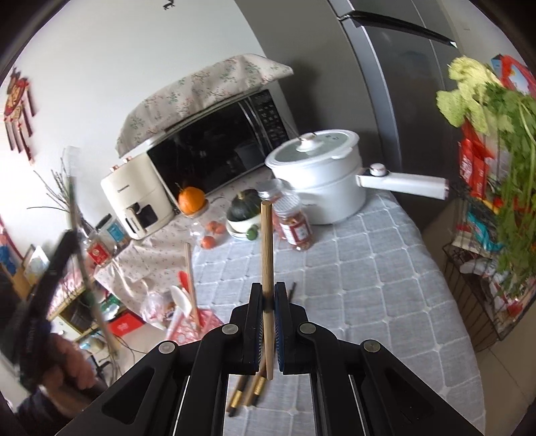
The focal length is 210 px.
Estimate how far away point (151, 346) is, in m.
0.779
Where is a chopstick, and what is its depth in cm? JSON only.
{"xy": [192, 295], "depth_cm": 29.2}
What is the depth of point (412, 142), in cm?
44.9
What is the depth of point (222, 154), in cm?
61.3
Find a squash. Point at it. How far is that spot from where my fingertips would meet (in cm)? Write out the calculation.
Where the fingertips would meet: at (271, 293), depth ≈ 12.9 cm
Squash: at (244, 208), depth ≈ 53.4 cm
Forward = object depth − fingertip depth = 53.4 − 12.9 = 40.5 cm
Right of the fingertips ≈ -6.7 cm
Down from the fingertips ≈ -11.0 cm
Straight-line distance = √(forward² + right² + down²) = √(40.5² + (-6.7)² + (-11.0)²) = 42.5 cm
